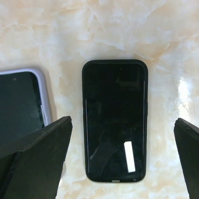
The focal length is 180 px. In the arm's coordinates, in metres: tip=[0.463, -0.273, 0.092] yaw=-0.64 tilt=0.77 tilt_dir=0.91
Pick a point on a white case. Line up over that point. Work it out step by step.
White case: pixel (43, 89)
Going straight down, the gripper lands at: (120, 109)
Offset right in the picture ≈ -0.089 m
Offset up in the picture ≈ 0.025 m
Picture right, in the arm's axes = (cos(yaw), sin(yaw)) = (cos(-0.64), sin(-0.64)) = (0.802, -0.597)
Picture up, in the arm's axes = (-sin(yaw), cos(yaw)) = (0.597, 0.802)
Move = offset right * picture right + offset up * picture up = -0.089 * (0.802, -0.597) + 0.025 * (0.597, 0.802) = (-0.056, 0.073) m
Goal = tip + move = (0.463, -0.273) + (-0.056, 0.073) = (0.407, -0.200) m
Distance to move = sqrt((-0.056)^2 + 0.073^2) = 0.092 m
Lined up to begin with (within 0.02 m)? 0.092 >= 0.02, so no
